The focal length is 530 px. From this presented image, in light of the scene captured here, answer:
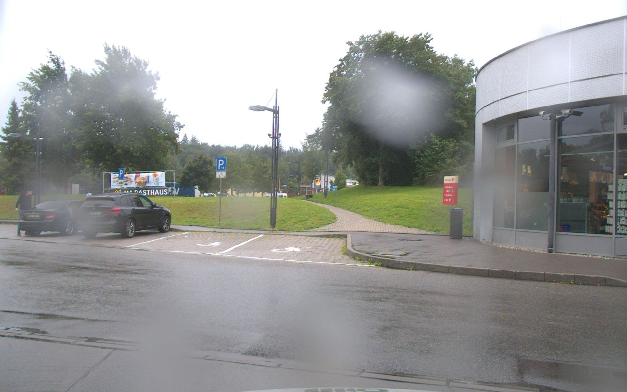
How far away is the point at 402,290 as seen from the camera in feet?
28.2

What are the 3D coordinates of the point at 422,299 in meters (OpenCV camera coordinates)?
(1.54, 1.52, 7.87)

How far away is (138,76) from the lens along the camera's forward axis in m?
53.0

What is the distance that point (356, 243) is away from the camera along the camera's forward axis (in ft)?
50.5

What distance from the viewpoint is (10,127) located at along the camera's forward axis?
46239 millimetres

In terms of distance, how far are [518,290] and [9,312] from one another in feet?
25.1

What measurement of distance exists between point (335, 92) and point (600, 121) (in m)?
28.7

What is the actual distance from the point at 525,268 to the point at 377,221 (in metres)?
13.9

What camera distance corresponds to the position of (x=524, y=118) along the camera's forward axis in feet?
51.4

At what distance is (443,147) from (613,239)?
95.7 ft

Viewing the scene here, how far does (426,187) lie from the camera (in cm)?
4050

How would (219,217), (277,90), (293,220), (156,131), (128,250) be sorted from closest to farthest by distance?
(128,250) → (277,90) → (293,220) → (219,217) → (156,131)

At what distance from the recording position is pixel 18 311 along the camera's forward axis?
6.90 meters

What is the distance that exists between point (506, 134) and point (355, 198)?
21.8m

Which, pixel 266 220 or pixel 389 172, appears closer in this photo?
pixel 266 220

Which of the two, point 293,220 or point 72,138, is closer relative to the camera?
point 293,220

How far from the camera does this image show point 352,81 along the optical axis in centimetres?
4114

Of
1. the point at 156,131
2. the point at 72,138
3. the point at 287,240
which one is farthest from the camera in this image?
the point at 72,138

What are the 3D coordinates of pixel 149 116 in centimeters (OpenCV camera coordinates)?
(-1625, -698, 5074)

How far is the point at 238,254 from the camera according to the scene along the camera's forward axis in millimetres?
14422

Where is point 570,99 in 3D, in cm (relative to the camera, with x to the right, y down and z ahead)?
(636, -225, 1334)

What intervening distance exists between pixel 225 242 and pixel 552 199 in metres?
10.4

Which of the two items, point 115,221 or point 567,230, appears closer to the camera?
point 567,230
